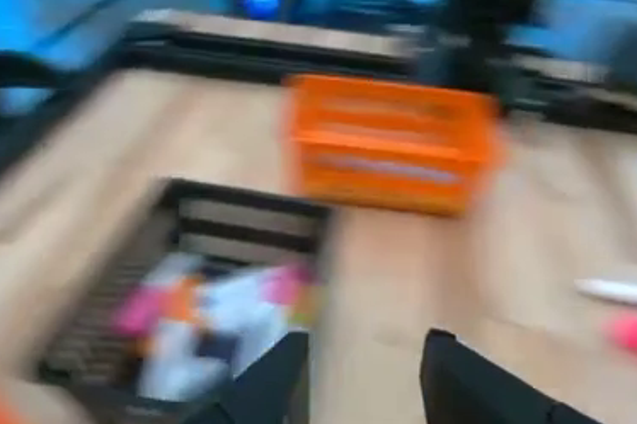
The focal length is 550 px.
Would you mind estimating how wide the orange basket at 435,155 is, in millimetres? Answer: Roughly 147 millimetres
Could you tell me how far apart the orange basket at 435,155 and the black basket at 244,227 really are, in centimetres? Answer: Roughly 14.0 centimetres
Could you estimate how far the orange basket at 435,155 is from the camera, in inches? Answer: Roughly 14.8 inches
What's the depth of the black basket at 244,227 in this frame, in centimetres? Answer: Roughly 33.8 centimetres
